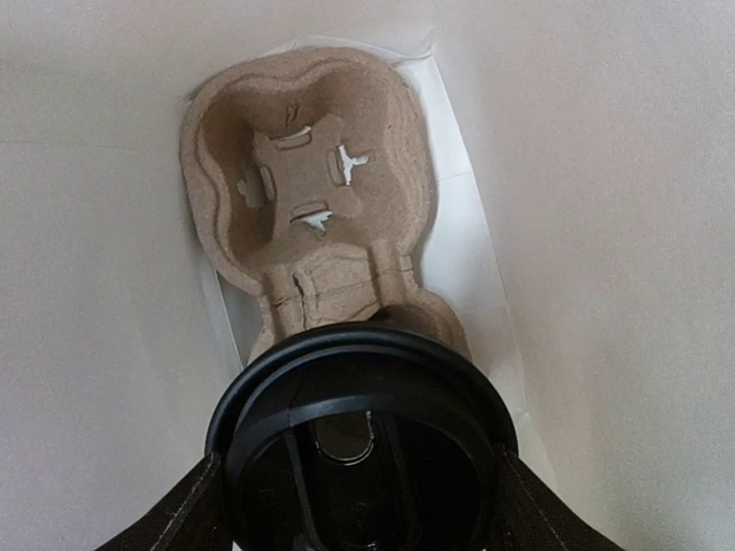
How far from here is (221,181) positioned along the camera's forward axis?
195 mm

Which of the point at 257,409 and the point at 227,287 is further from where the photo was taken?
the point at 227,287

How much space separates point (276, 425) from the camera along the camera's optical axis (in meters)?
0.078

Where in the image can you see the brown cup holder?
[304,184]

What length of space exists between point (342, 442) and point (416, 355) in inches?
1.07

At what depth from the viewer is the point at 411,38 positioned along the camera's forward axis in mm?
212

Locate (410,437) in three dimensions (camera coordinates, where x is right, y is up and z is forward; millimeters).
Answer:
(12, -36, 83)

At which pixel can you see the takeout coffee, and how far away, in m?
(356, 395), 0.078 m

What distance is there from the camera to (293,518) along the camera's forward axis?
8.3cm

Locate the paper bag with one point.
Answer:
(597, 230)

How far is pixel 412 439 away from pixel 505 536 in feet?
0.123

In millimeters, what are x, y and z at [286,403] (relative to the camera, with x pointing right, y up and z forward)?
(-15, -27, 80)

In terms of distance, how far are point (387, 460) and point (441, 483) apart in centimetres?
1.4

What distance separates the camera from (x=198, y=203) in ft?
0.633

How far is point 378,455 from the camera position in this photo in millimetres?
86

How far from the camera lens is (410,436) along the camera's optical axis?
83mm

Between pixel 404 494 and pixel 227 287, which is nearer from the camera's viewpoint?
pixel 404 494

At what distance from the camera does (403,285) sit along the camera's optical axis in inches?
8.49

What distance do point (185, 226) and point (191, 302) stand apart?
0.133 feet
